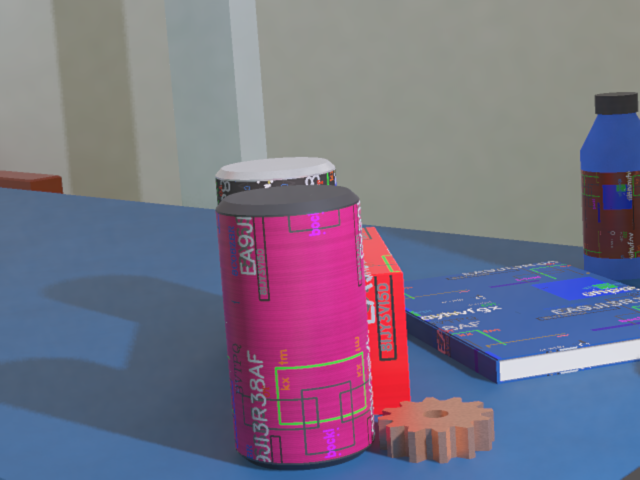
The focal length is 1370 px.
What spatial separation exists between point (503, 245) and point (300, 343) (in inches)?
21.11

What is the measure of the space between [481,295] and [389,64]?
96.30 inches

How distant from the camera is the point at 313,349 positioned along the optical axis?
606 millimetres

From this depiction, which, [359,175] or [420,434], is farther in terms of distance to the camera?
[359,175]

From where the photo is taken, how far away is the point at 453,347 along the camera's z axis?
0.784 meters

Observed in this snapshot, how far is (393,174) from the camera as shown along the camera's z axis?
3.327 metres

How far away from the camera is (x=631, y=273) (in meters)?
0.959

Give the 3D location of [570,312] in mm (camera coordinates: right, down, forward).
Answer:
(150, 43, 819)

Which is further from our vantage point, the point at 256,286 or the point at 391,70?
the point at 391,70

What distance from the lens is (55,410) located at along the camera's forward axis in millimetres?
740

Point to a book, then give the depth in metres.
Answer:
(526, 320), 0.807 metres

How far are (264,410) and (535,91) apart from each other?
291.7 centimetres

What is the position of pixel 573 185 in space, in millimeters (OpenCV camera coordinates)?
(651, -140, 3520)

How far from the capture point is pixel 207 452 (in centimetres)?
65.3

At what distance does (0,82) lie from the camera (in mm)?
2950

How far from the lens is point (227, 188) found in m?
0.822

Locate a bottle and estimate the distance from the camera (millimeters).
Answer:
(612, 188), 950 millimeters

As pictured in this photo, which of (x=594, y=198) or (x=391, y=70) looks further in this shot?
(x=391, y=70)

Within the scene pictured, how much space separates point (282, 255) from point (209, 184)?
4.945ft
